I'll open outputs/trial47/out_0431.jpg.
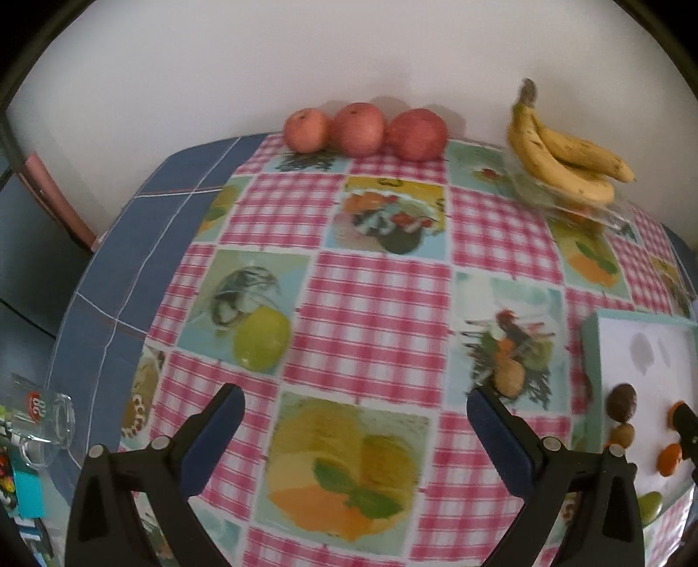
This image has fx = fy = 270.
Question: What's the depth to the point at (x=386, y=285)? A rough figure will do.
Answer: 22 cm

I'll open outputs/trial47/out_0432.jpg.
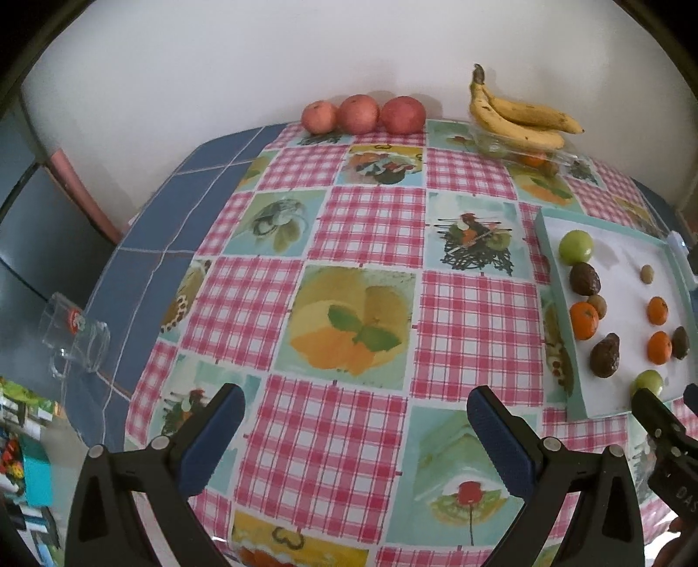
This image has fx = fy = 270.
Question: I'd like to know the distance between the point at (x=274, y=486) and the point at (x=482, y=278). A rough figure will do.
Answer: 25 cm

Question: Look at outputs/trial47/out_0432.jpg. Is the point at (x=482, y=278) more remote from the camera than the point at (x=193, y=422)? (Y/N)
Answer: Y

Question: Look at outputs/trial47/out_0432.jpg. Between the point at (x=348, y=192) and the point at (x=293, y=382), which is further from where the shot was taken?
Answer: the point at (x=348, y=192)

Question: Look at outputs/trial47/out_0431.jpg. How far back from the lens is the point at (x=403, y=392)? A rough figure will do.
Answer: 18 cm

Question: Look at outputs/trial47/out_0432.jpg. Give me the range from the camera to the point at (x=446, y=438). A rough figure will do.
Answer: 17 cm

